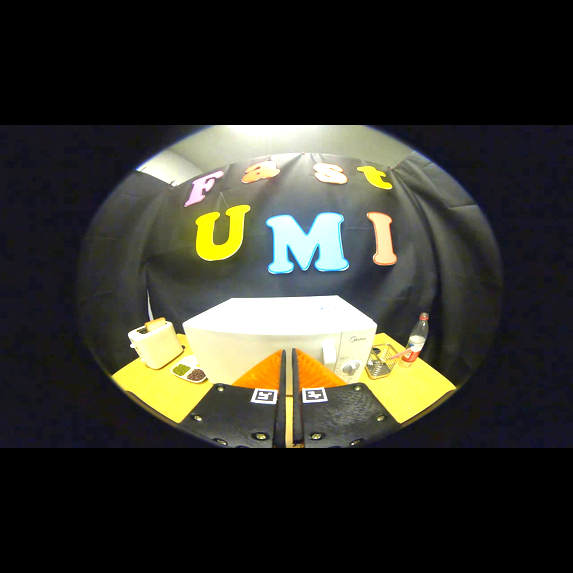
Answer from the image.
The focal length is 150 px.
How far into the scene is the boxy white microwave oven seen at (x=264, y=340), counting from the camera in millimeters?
228
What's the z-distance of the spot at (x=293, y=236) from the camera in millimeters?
591
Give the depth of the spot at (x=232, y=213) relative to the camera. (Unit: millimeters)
592
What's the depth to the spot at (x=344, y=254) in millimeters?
581
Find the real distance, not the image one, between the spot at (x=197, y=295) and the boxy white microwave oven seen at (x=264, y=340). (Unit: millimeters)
595
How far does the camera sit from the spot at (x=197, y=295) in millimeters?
637
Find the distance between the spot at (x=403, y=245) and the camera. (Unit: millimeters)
531
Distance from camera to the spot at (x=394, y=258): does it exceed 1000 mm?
no
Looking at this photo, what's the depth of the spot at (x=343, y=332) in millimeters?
224
